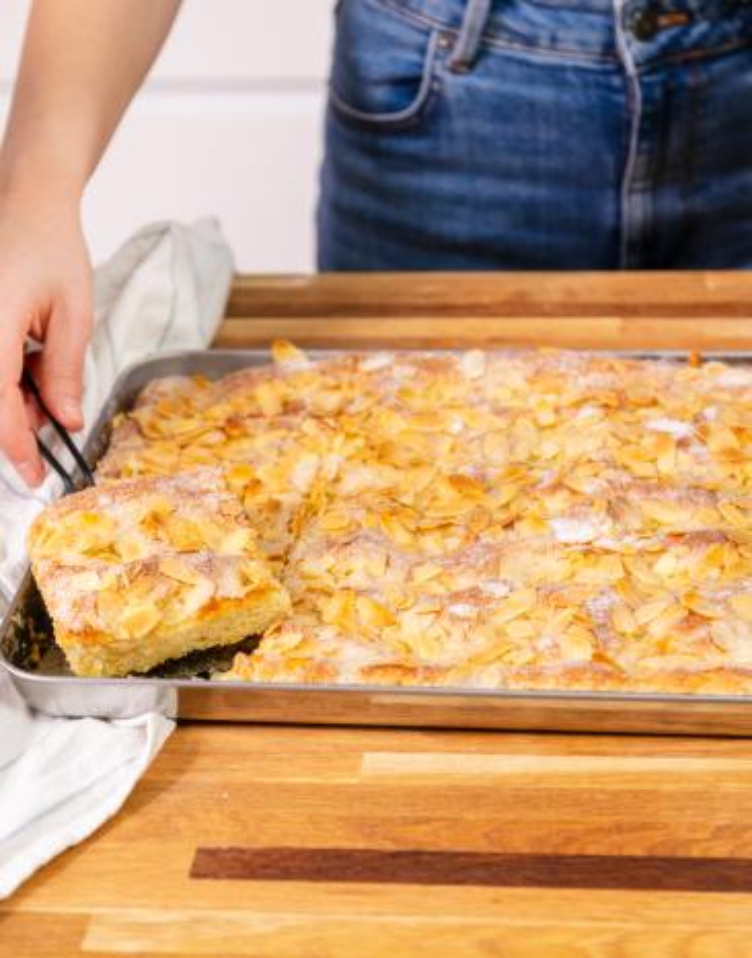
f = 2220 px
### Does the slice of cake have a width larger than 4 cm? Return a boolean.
True

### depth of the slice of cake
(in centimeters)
85.6 cm

